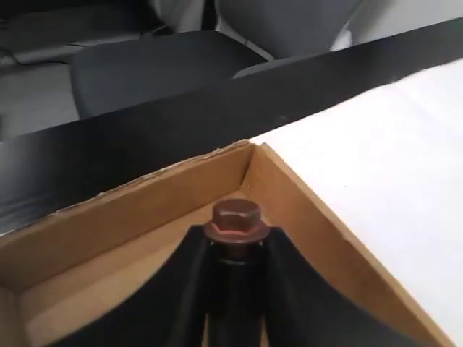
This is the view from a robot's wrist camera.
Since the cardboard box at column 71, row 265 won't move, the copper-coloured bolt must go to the left in the image to meet it.
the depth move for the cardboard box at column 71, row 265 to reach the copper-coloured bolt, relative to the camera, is closer
